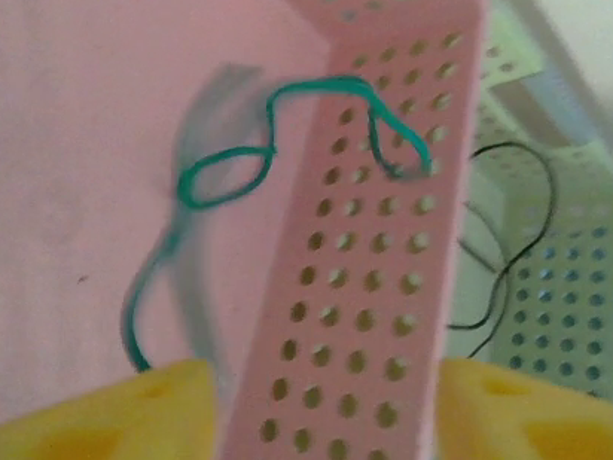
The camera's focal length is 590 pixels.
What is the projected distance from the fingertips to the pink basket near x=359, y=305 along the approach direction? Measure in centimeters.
10.4 centimeters
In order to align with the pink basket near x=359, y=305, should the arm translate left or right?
right
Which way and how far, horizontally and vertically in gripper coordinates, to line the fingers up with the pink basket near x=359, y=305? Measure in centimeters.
1.4 centimeters to the right, then 6.6 centimeters down
